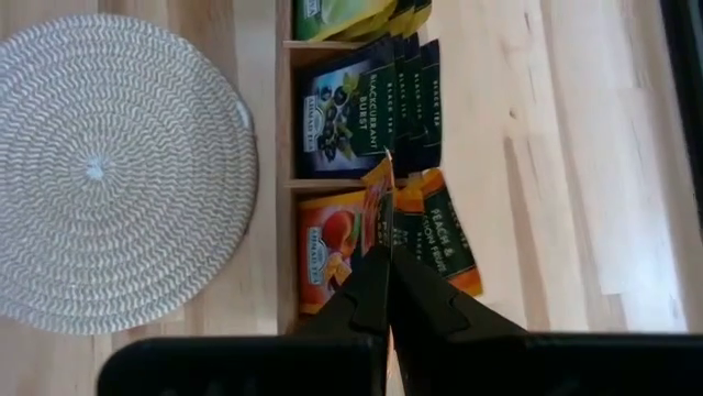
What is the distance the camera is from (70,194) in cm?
21.7

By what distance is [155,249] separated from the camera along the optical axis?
0.716 feet

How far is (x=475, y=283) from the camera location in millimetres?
160

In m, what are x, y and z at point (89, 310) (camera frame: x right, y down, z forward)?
(-0.160, 0.067, 0.212)

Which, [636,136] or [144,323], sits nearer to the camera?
[144,323]

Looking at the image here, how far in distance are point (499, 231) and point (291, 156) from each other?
5.81 inches

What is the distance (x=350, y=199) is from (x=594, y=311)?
7.61 inches

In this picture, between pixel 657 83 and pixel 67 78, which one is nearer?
pixel 67 78

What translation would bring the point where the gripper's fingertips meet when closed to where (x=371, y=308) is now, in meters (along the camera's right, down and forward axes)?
(-0.008, 0.002, -0.043)

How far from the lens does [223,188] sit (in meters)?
0.226

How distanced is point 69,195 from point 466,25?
28.5 cm

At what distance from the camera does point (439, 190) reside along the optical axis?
0.172 m

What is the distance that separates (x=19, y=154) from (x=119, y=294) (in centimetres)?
10.6

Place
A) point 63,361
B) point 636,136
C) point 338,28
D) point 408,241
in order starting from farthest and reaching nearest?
point 636,136
point 63,361
point 338,28
point 408,241

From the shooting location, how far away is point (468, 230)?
0.788ft

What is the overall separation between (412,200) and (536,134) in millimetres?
136

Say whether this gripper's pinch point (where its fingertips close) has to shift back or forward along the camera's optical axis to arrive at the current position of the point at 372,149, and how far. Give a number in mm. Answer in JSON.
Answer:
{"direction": "forward", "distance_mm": 69}

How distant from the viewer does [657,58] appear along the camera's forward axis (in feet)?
0.866

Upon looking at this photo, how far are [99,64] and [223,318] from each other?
181 millimetres

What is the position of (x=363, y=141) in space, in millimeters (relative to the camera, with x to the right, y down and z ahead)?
(4, -29, 182)

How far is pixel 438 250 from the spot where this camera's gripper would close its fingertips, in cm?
6.4

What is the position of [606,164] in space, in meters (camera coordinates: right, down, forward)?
(0.180, -0.024, 0.253)

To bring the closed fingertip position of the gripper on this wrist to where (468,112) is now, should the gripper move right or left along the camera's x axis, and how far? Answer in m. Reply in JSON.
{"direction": "right", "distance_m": 0.068}

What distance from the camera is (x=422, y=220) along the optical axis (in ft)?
0.557

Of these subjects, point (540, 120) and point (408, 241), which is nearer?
point (408, 241)

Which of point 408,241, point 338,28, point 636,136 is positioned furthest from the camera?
point 636,136

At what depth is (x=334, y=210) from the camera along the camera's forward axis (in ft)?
0.604
